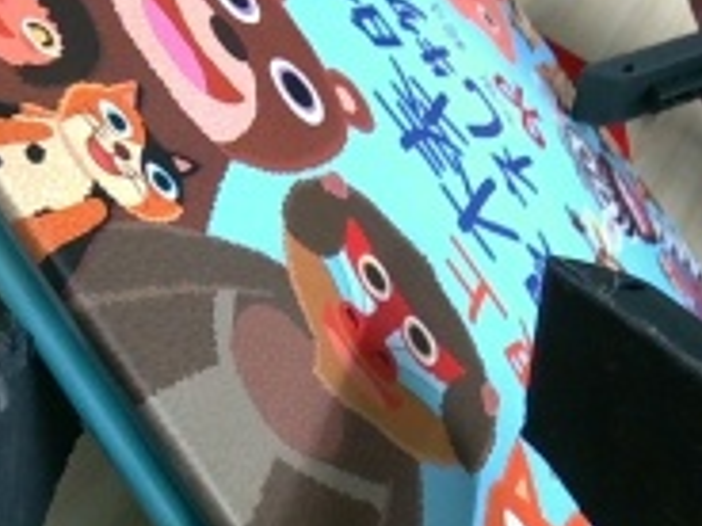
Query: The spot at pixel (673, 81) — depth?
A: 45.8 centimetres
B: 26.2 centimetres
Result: B
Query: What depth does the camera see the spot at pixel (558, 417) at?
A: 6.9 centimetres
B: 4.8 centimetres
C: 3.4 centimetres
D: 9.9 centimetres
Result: D
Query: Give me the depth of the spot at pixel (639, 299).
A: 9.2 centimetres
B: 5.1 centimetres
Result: A
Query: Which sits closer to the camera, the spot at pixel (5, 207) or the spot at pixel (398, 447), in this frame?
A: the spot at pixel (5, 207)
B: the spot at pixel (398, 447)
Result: A
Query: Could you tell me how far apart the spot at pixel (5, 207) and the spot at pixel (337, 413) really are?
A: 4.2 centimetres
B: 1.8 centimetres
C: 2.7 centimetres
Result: A
